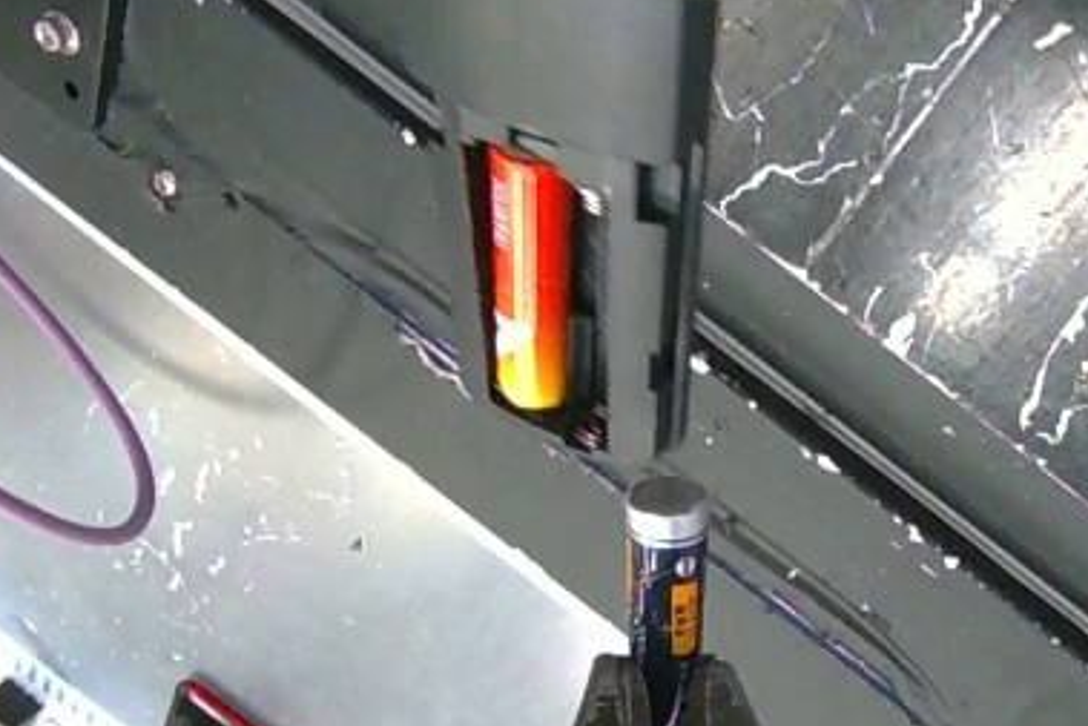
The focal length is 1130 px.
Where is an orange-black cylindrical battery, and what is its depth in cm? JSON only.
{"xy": [529, 199], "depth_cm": 14.2}
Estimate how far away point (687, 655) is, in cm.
13.9
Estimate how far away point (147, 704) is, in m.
0.627
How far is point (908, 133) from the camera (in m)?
0.285
